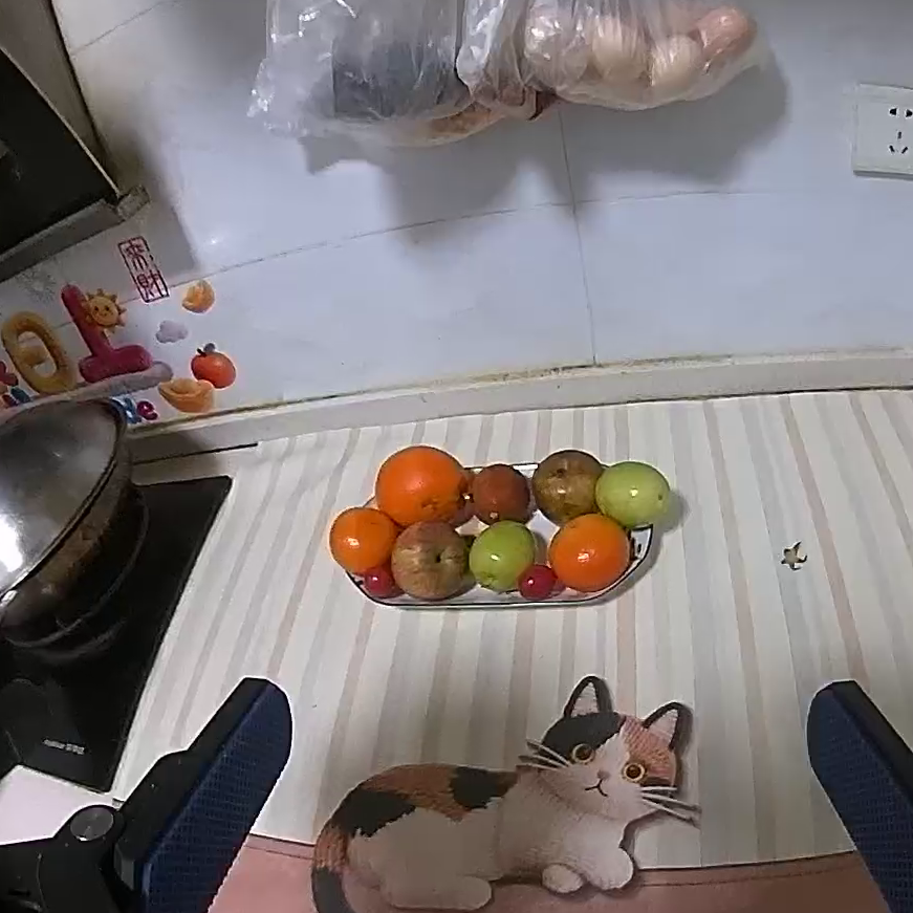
Input: Pushing the lidded wok in a straight line until it touches the red apple: which way does the lidded wok travel in the camera's view, left or right?
Output: right
Input: If I put my fingers on the left side of the red apple, from the camera's view, are they between the red apple and the lidded wok?
Output: yes
